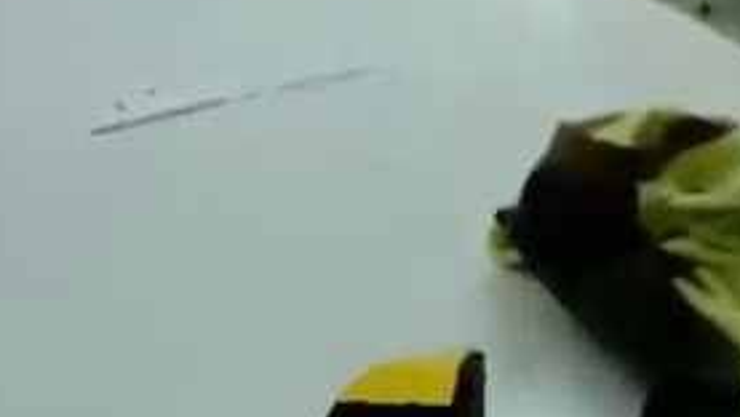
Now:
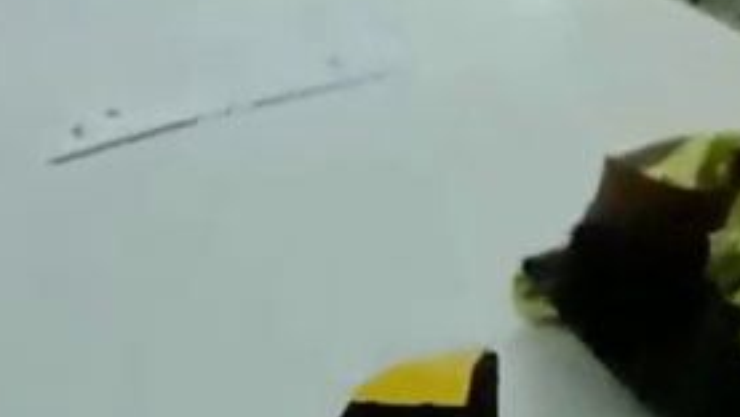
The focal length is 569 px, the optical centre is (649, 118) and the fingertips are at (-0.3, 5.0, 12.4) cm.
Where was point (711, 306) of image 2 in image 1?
[644, 251]
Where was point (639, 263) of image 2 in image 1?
[580, 207]
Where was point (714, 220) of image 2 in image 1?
[645, 174]
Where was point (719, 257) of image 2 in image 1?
[649, 206]
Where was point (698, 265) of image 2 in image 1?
[632, 213]
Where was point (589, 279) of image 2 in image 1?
[539, 219]
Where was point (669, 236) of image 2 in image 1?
[610, 190]
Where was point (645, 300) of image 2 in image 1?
[586, 240]
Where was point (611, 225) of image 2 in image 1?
[562, 178]
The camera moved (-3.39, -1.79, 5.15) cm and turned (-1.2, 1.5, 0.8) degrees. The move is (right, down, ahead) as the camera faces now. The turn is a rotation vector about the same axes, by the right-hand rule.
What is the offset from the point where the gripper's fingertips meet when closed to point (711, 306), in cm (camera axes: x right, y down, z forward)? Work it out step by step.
Match in image 1: (644, 251)
Lens distortion: small
With the camera's turn undone = (644, 251) rotated by (1.2, -1.5, -0.8) degrees = (631, 239)
Disparity in x = 631 - 711 = -80 px
Pixels from centre = 631 - 649 = -18 px
Depth = (focal length × move right - pixels from centre × move ahead) / disparity = (569 × (-3.39) - (-18) × 5.15) / (-80) = (-1928.91 - (-92.7)) / (-80) = -1836.21 / (-80) = 23.0 cm
Right of the camera ≈ 2.6 cm
Down from the camera ≈ 7.9 cm
Offset = (right, down, depth) - fingertips = (2.6, 7.9, 23.0) - (-0.3, 5.0, 12.4) = (2.9, 2.9, 10.6) cm
Is that point where the fingertips would close? no
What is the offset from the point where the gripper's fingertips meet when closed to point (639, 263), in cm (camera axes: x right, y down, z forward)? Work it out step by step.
Match in image 1: (580, 207)
Lens distortion: small
With the camera's turn undone = (580, 207) rotated by (1.2, -1.5, -0.8) degrees = (566, 196)
Disparity in x = 566 - 639 = -73 px
Pixels from centre = 566 - 649 = -83 px
Depth = (focal length × move right - pixels from centre × move ahead) / disparity = (569 × (-3.39) - (-83) × 5.15) / (-73) = (-1928.91 - (-427.45)) / (-73) = -1501.46 / (-73) = 20.6 cm
Right of the camera = (x - centre x) × depth / focal length = (639 - 649) × 20.6 / 569 = -0.4 cm
Down from the camera = (y - centre y) × depth / focal length = (263 - 118) × 20.6 / 569 = 5.2 cm
Offset = (right, down, depth) - fingertips = (-0.4, 5.2, 20.6) - (-0.3, 5.0, 12.4) = (-0.1, 0.2, 8.2) cm
Is that point where the fingertips would close? no
